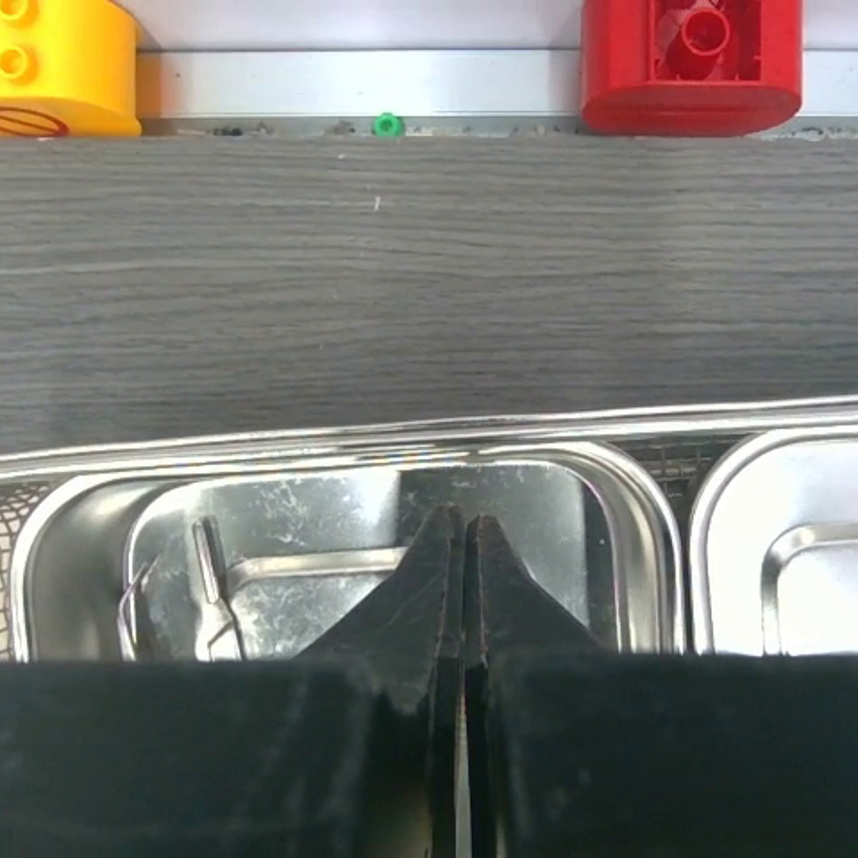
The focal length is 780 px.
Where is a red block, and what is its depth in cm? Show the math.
Pixel: (692, 61)
Edge pixels: (583, 67), (799, 67)
Size in pixels = 799 - 583 = 216 px
Physical size ~ 5.9 cm
Distance from the camera = focal length * physical size / size in pixels = 780 * 5.9 / 216 = 21.3 cm
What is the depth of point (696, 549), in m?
0.180
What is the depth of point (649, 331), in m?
0.232
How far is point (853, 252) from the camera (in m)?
0.231
